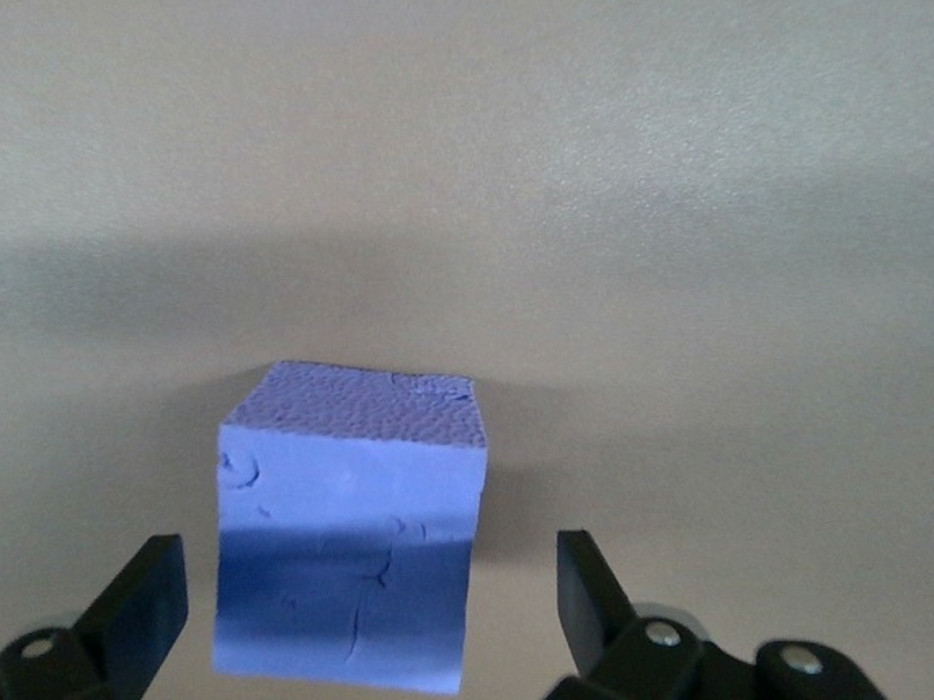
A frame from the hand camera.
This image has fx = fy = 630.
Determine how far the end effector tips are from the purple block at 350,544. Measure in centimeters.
3.0 centimeters, roughly.

